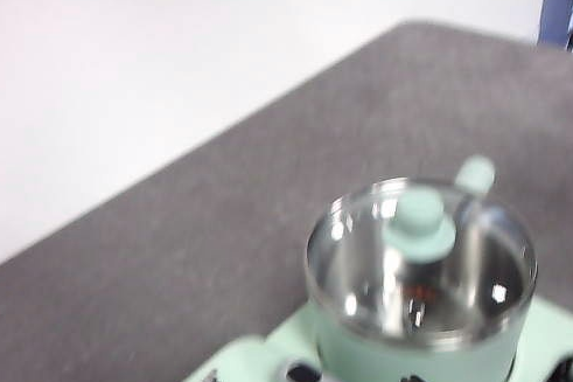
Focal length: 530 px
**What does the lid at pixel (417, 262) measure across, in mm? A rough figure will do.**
155 millimeters.

